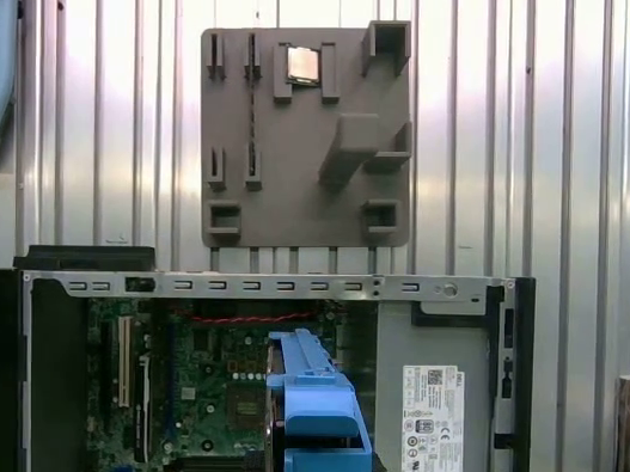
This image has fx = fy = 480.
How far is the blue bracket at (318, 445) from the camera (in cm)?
11.9
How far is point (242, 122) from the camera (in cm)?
47.2
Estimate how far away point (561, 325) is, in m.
0.49
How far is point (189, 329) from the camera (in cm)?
46.3
